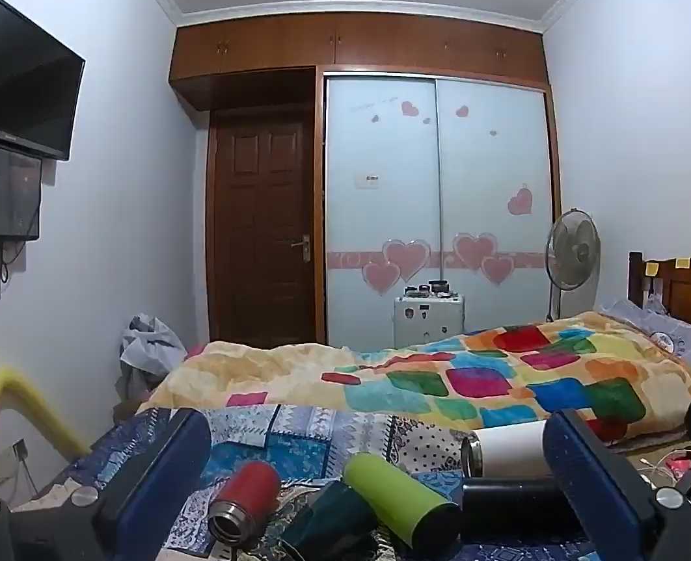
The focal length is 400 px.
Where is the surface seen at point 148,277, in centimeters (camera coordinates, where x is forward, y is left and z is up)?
(214.6, 115.9, 2.8)

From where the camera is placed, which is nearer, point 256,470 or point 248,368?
point 256,470

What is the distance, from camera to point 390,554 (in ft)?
1.112

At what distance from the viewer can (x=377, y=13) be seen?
2223mm

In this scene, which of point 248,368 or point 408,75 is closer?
point 248,368

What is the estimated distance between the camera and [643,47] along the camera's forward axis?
1229mm

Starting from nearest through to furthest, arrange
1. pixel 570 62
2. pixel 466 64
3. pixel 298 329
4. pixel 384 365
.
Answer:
pixel 384 365
pixel 570 62
pixel 466 64
pixel 298 329

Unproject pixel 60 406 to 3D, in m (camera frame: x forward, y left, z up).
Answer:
(1.215, 1.130, -0.471)

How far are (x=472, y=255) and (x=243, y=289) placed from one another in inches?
66.47

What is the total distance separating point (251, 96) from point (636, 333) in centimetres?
278.7

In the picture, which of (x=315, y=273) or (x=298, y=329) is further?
(x=298, y=329)

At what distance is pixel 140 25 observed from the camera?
5.623 ft

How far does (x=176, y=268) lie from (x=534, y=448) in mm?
2592

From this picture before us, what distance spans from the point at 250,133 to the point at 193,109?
1.685 feet

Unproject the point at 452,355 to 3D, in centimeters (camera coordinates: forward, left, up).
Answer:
(112.4, -31.0, -21.7)

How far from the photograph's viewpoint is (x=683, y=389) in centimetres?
77.6

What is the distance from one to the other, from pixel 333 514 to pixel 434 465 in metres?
0.407

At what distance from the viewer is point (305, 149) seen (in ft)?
9.551

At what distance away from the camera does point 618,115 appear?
5.148 feet

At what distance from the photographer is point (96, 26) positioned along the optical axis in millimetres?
1309

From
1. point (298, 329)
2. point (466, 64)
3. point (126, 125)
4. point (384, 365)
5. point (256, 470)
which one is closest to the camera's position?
point (256, 470)

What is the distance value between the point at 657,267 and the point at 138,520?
190.9 cm

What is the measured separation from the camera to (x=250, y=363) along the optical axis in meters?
1.022
